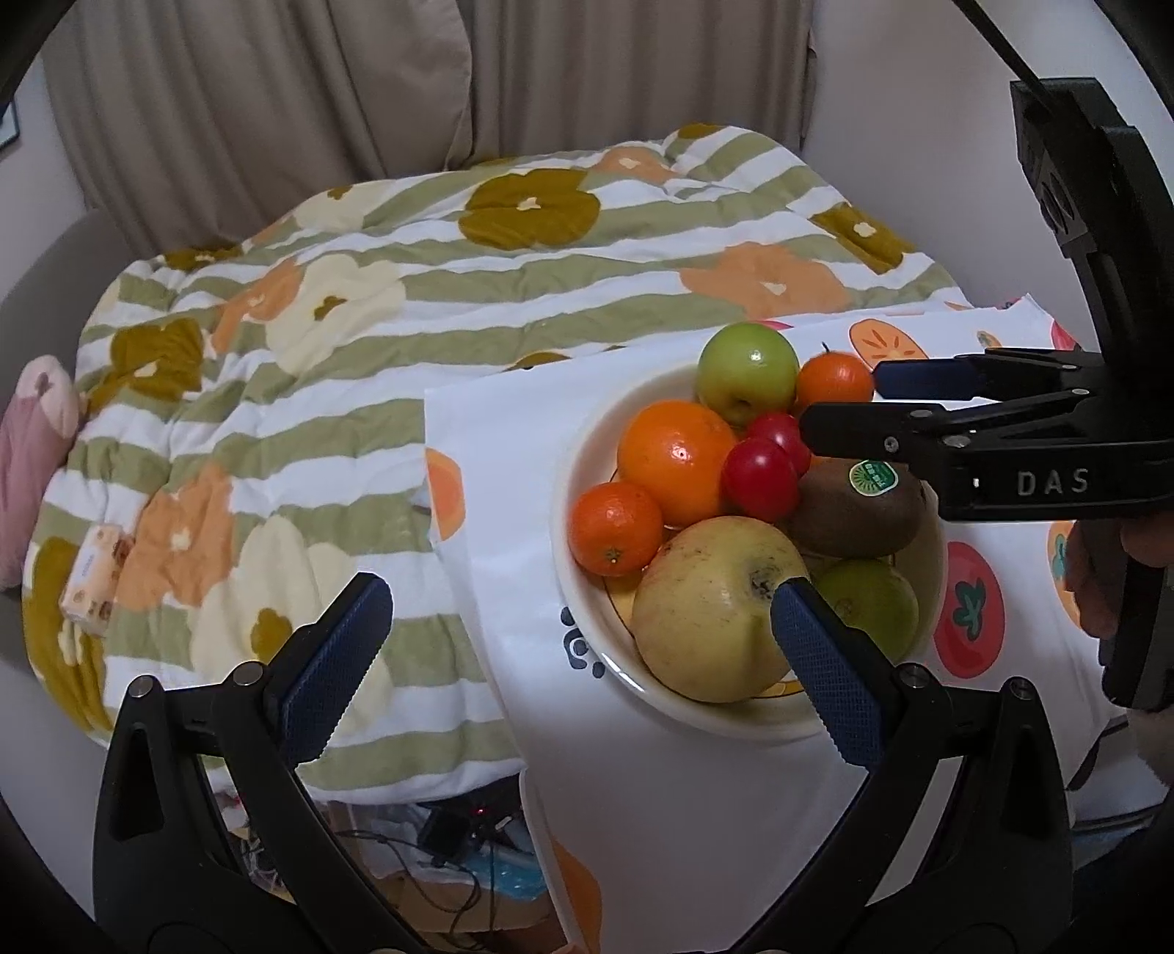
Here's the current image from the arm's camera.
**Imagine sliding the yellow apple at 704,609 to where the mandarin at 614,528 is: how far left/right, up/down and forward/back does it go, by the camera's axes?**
Left 2.7cm; up 2.3cm; forward 2.8cm.

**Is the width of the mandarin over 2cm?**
Yes.

